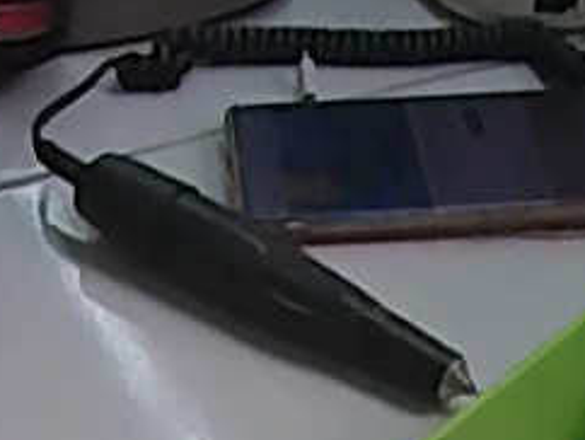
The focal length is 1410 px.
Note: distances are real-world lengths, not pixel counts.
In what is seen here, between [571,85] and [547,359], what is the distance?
0.21 m

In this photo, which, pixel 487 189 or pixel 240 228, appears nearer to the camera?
pixel 240 228

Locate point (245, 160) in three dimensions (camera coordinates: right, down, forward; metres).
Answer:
(-0.017, -0.021, 0.510)

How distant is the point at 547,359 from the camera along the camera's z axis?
354 mm

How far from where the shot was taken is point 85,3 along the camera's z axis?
24.06 inches

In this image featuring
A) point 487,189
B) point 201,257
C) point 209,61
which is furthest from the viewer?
point 209,61

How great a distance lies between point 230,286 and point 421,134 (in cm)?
11.2

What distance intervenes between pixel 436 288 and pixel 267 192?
7.0 cm

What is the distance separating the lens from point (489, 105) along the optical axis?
0.54 meters

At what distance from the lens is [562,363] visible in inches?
14.33

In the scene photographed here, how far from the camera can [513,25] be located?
23.25 inches

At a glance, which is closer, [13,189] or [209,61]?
[13,189]

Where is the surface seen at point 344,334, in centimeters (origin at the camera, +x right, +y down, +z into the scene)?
(1.6, 3.5, 43.4)

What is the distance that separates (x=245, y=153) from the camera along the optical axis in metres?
0.51

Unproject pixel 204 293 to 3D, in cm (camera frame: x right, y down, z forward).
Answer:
(-2.8, 2.3, 45.0)

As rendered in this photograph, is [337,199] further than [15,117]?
No

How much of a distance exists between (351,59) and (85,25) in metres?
0.12

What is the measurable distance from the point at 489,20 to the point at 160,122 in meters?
0.15

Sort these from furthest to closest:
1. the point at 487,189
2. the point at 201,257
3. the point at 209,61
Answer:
the point at 209,61 → the point at 487,189 → the point at 201,257

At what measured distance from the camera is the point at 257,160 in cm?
51.2

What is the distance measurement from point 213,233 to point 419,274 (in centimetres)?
8.8

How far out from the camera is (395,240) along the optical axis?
490 millimetres

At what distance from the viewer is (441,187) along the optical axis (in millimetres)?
489
